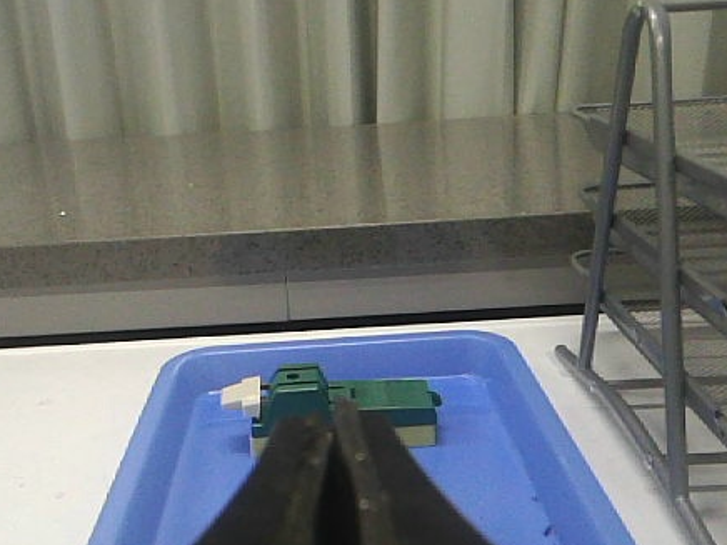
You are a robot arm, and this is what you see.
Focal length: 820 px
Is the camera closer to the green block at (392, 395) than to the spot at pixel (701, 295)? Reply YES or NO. NO
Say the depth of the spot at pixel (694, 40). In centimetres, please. 122.7 centimetres
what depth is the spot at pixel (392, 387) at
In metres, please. 0.551 metres
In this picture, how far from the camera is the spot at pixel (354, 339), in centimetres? 63.3 centimetres
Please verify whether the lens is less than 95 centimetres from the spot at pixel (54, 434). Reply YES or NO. YES
